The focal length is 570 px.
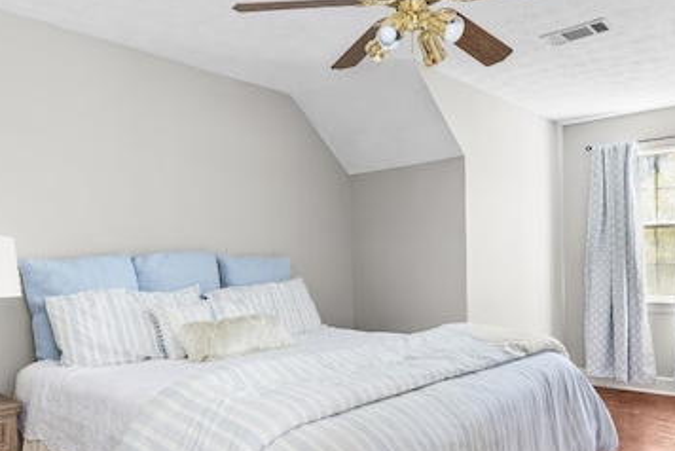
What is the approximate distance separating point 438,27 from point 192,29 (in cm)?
159

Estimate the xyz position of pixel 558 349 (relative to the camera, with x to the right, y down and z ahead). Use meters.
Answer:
(1.12, 0.63, 2.82)

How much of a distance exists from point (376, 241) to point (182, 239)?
159 cm

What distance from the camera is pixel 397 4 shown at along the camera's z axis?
193cm

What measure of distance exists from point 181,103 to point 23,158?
99cm

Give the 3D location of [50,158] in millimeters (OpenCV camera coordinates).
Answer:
(-1464, -336, 2976)

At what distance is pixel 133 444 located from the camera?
70.3 inches

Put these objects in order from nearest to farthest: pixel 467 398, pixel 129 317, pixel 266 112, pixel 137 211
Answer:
pixel 467 398 < pixel 129 317 < pixel 137 211 < pixel 266 112

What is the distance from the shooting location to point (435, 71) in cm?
373

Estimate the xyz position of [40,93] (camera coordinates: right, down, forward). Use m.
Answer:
(-1.50, -0.66, 2.97)

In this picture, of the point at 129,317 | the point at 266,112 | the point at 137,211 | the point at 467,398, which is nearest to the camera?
the point at 467,398

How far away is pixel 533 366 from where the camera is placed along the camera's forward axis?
2456 mm

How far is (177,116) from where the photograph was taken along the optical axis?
3537 millimetres

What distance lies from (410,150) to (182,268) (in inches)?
72.8

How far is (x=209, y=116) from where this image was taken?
3.72 m

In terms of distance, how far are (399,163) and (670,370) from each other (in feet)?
9.34

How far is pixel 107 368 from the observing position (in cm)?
251

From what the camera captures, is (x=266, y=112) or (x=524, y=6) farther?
(x=266, y=112)

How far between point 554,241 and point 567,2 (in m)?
2.82

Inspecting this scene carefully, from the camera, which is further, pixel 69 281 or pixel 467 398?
pixel 69 281

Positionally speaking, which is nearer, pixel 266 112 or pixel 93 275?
pixel 93 275

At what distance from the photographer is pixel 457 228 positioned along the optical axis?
404 cm

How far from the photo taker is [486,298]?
13.6 feet
